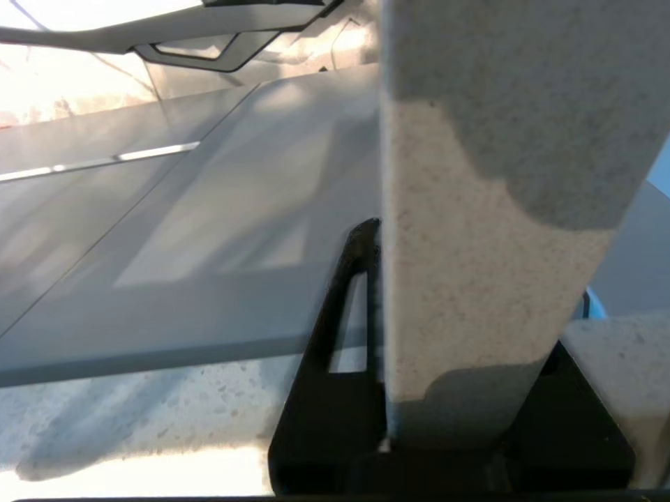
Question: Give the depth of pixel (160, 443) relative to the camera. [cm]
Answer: Close to 14.6 cm.

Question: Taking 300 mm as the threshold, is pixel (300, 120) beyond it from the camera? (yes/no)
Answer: Yes

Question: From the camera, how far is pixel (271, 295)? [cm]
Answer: It's 24.8 cm away.

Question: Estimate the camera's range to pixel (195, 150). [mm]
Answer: Approximately 513 mm.

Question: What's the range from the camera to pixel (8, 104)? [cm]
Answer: Depth: 85.5 cm.

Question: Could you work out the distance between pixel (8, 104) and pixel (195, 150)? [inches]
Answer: It comes to 22.5 in.

